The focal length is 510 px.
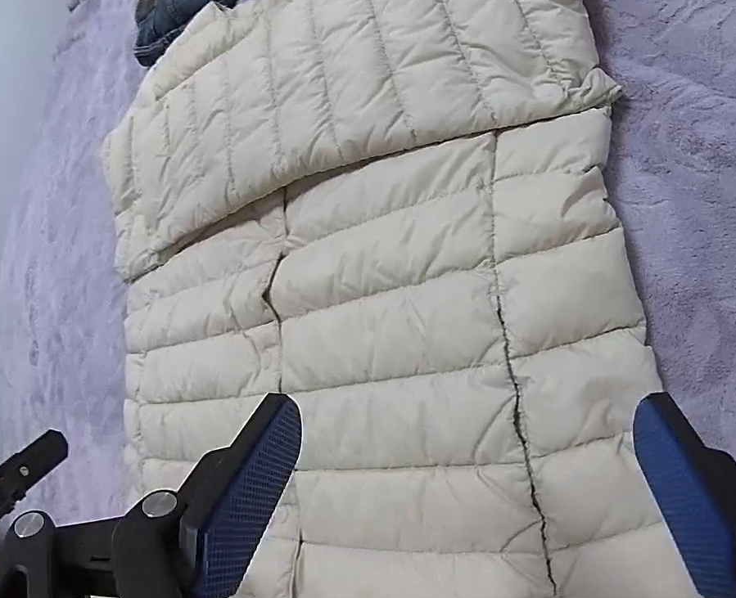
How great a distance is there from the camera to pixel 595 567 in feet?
0.533

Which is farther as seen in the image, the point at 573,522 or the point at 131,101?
the point at 131,101

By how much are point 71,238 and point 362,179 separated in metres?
0.499

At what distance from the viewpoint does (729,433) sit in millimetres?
163

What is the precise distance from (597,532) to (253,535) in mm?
140

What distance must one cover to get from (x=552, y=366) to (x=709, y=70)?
165mm

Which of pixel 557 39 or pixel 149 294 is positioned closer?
pixel 557 39

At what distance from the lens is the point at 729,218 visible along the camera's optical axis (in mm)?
175

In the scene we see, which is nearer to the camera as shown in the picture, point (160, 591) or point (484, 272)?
point (160, 591)

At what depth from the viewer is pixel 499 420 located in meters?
0.195

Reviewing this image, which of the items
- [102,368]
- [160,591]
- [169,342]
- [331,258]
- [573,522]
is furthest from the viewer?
[102,368]

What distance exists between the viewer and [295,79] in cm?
27.9

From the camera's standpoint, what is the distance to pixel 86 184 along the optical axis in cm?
57.4

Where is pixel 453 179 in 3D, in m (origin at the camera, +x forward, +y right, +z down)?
(0.225, 0.039, -0.055)

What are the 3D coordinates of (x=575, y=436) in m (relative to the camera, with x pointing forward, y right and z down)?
(0.179, 0.079, 0.055)

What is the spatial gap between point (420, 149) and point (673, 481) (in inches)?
7.83

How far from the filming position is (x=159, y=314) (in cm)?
36.0

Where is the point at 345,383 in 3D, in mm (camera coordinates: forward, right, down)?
(251, -12, 42)

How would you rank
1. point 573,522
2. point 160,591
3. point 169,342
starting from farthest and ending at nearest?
1. point 169,342
2. point 573,522
3. point 160,591

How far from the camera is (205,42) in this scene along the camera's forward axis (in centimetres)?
38.2

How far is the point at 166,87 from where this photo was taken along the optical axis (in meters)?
0.407

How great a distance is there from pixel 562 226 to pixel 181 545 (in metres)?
0.175

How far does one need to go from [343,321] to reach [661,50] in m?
0.215
